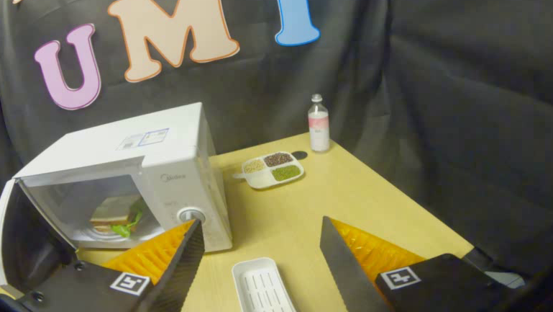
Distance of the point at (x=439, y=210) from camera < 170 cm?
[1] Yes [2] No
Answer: 1
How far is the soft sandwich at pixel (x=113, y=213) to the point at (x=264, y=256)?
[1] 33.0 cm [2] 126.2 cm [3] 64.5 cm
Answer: 1
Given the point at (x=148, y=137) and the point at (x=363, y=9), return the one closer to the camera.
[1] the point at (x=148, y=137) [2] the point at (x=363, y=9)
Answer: 1
